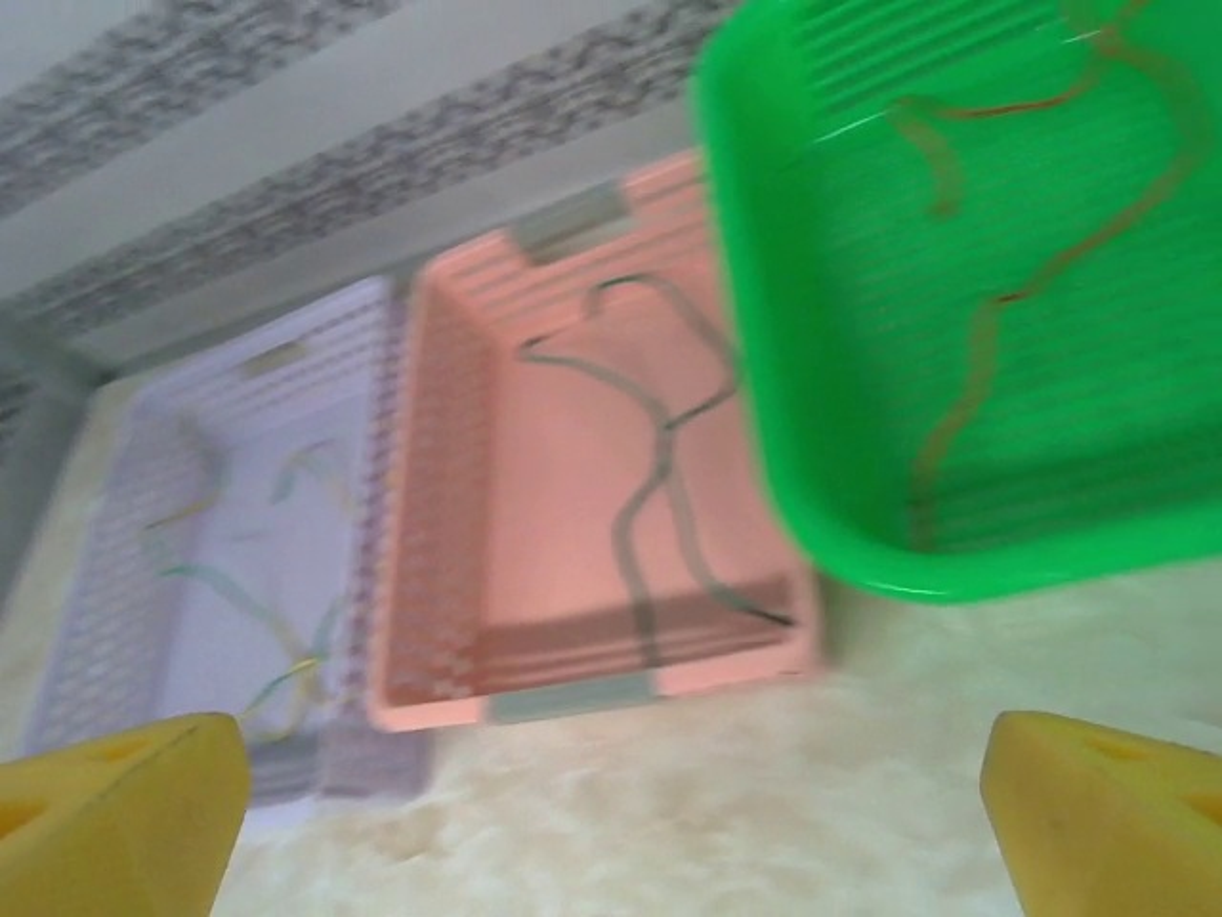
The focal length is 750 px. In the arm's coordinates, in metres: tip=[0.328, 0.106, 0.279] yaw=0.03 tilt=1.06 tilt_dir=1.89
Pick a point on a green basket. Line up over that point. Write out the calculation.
Green basket: at (1083, 472)
Where the gripper would land: (912, 862)
Error right in the image ~ 0.104 m
Error up in the image ~ 0.150 m
Image right, in the arm's axes = (cos(yaw), sin(yaw)) = (cos(0.03), sin(0.03)) = (1.000, 0.030)
Image up, in the arm's axes = (-sin(yaw), cos(yaw)) = (-0.030, 1.000)
Move = error right * image right + error up * image up = 0.104 * (1.000, 0.030) + 0.150 * (-0.030, 1.000) = (0.099, 0.153) m
Goal = tip + move = (0.328, 0.106) + (0.099, 0.153) = (0.427, 0.259) m
Length of the move = sqrt(0.099**2 + 0.153**2) = 0.182 m
Lined up to begin with (within 0.02 m)? 0.182 >= 0.02, so no
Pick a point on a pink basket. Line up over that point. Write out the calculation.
Pink basket: at (510, 619)
Where the gripper would land: (912, 862)
Error right in the image ~ -0.194 m
Error up in the image ~ 0.129 m
Image right, in the arm's axes = (cos(yaw), sin(yaw)) = (cos(0.03), sin(0.03)) = (1.000, 0.030)
Image up, in the arm's axes = (-sin(yaw), cos(yaw)) = (-0.030, 1.000)
Move = error right * image right + error up * image up = -0.194 * (1.000, 0.030) + 0.129 * (-0.030, 1.000) = (-0.198, 0.123) m
Goal = tip + move = (0.328, 0.106) + (-0.198, 0.123) = (0.130, 0.229) m
Length of the move = sqrt((-0.198)**2 + 0.123**2) = 0.233 m
Lined up to begin with (within 0.02 m)? 0.233 >= 0.02, so no
